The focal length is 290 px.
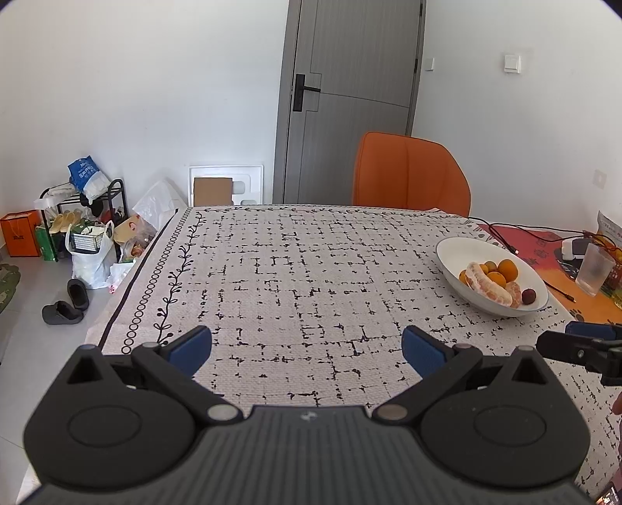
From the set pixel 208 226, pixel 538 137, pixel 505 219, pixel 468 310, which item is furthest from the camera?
pixel 505 219

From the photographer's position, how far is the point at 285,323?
0.309m

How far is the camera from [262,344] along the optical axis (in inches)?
11.02

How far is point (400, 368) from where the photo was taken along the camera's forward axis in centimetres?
26.6

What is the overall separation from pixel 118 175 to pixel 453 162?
1888 millimetres

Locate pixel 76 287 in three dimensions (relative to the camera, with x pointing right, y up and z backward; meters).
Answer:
(-1.342, -0.164, -1.267)

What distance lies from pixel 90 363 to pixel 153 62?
1.880 meters

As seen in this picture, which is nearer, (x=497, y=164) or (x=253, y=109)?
(x=497, y=164)

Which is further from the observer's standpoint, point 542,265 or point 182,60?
point 182,60

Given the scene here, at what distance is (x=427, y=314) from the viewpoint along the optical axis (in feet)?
1.122

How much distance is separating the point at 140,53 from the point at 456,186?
6.033 feet

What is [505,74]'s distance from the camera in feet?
2.823

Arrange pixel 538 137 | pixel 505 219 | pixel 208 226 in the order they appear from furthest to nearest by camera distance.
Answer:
pixel 505 219, pixel 538 137, pixel 208 226

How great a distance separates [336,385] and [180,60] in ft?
5.973

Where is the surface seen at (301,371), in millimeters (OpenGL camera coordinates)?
(-7, -105, -256)

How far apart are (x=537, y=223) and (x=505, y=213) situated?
188mm

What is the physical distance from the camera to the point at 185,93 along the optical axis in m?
1.395

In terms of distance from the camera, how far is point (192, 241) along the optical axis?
446 millimetres

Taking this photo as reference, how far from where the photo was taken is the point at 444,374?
0.074m

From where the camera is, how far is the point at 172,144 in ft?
5.052

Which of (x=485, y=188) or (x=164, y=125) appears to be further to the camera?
(x=164, y=125)

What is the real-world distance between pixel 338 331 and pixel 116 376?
263 mm

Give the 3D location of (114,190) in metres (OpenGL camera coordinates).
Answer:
(-1.220, 0.431, -1.492)
